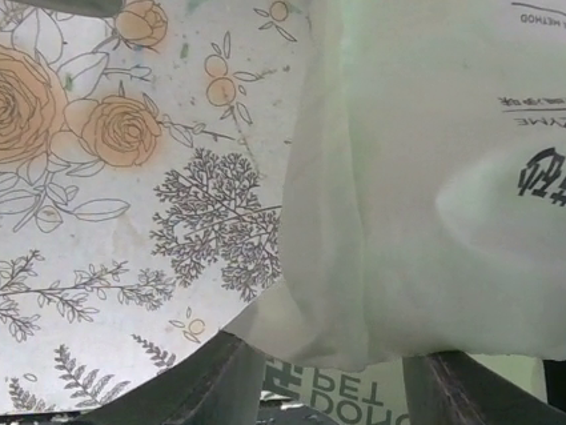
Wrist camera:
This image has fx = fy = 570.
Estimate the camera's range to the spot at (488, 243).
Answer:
Estimated at 107 mm.
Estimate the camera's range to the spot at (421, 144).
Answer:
116 mm.
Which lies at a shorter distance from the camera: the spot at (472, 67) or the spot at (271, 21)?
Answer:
The spot at (472, 67), I think.
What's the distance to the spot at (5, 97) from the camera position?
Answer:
The spot at (5, 97) sits about 202 mm away.
